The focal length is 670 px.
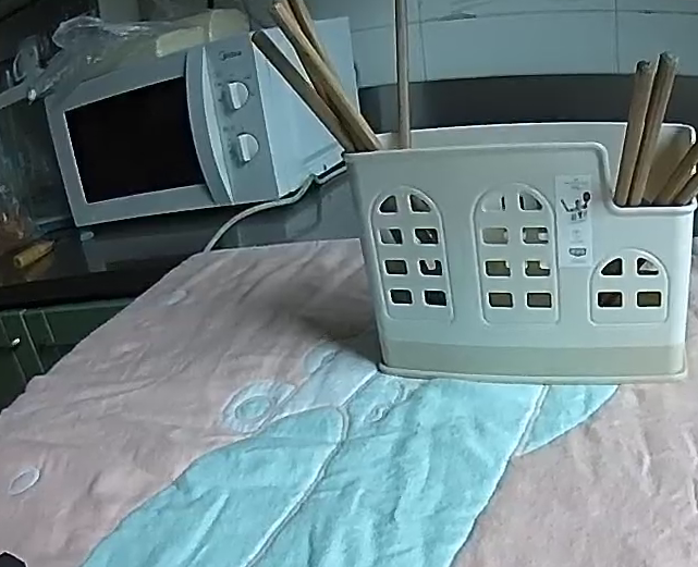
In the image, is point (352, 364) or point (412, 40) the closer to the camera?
point (352, 364)

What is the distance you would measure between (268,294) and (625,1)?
79.1 centimetres

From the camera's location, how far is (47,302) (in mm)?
960

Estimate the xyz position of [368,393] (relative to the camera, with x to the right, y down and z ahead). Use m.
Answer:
(0.012, 0.068, 0.413)

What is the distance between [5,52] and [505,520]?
143.1 centimetres

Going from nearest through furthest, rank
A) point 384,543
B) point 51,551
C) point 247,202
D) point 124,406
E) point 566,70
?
point 384,543 < point 51,551 < point 124,406 < point 247,202 < point 566,70

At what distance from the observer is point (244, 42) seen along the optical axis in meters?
0.861

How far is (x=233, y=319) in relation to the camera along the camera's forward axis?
0.560 m

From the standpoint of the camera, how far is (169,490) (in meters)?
0.360

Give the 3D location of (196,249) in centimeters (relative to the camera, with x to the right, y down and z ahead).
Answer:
(-19.6, -4.8, 84.9)

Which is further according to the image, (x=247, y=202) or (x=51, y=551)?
(x=247, y=202)

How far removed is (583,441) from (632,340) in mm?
73

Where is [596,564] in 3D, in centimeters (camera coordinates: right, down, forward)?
(10.1, 11.5, 24.6)

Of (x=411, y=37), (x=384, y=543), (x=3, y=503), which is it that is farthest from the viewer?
(x=411, y=37)

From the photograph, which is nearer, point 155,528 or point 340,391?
point 155,528

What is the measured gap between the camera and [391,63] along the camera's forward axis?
117.1 centimetres

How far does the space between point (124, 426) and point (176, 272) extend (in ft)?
1.023

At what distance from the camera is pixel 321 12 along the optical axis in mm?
1178

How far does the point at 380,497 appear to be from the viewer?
0.317m

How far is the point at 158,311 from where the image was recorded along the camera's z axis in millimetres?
622

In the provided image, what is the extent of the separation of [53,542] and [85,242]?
2.638 ft

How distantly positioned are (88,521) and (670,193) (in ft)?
1.199

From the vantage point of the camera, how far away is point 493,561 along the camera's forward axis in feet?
0.860
